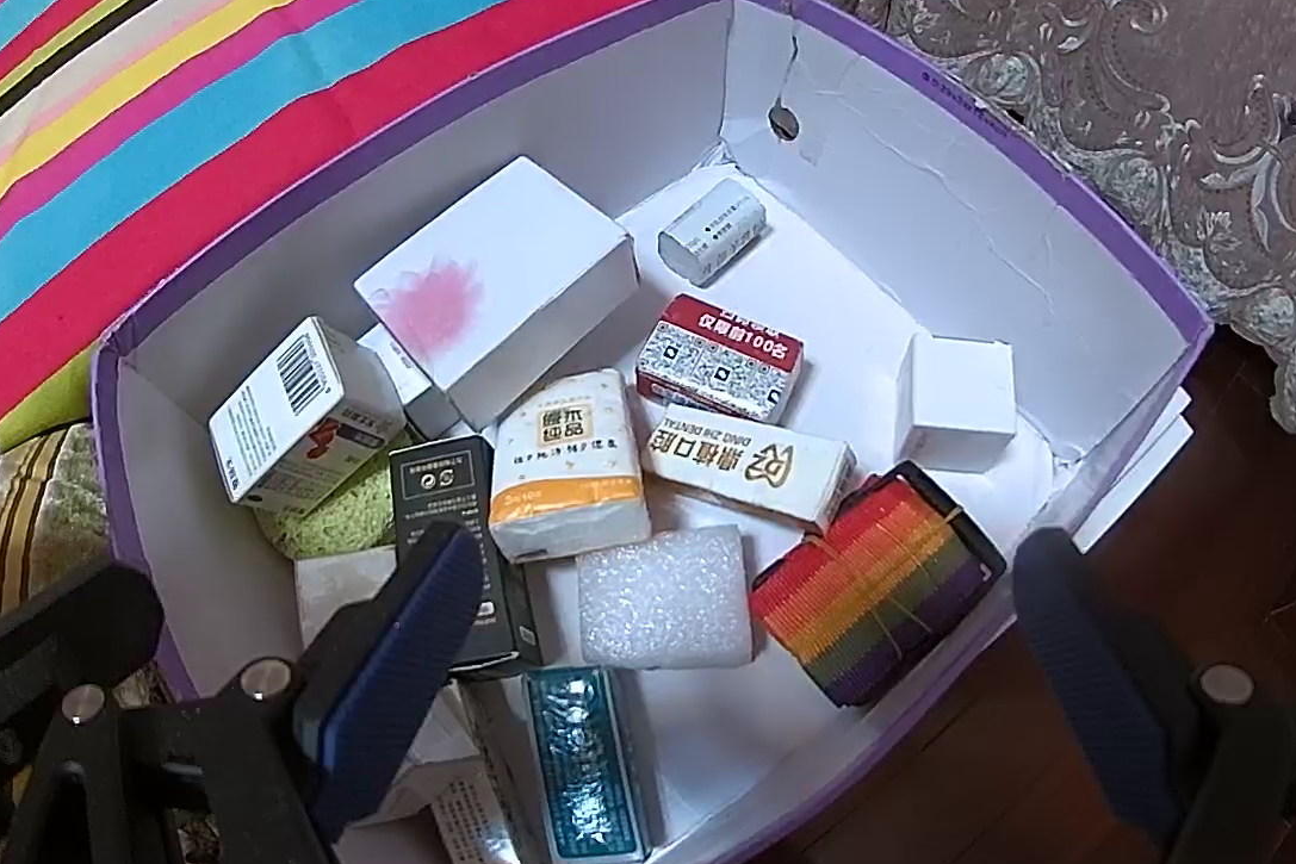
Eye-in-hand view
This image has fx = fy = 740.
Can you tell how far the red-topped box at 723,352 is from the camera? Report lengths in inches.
Roughly 11.5 in from the viewpoint.
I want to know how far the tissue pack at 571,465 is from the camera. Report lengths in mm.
That's 243 mm.
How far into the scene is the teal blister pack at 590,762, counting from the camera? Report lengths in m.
It's about 0.208 m away.
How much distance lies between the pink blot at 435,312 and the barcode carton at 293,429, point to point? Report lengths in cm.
~6.8 cm
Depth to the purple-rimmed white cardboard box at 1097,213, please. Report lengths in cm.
That's 22.9 cm.
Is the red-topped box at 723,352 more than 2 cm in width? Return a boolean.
True
